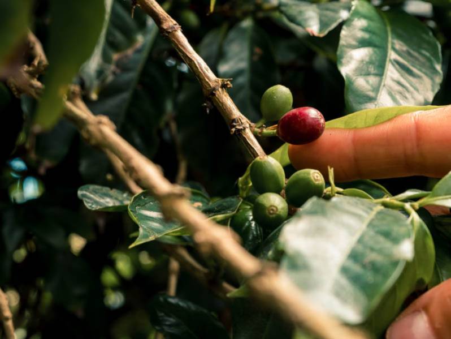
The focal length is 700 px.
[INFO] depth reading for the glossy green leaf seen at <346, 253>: 17.0 centimeters.
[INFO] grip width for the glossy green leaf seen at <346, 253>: 3.1 centimeters.
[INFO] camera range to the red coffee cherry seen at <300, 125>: 23.0 centimeters.
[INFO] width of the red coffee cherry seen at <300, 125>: 1.2 centimeters.
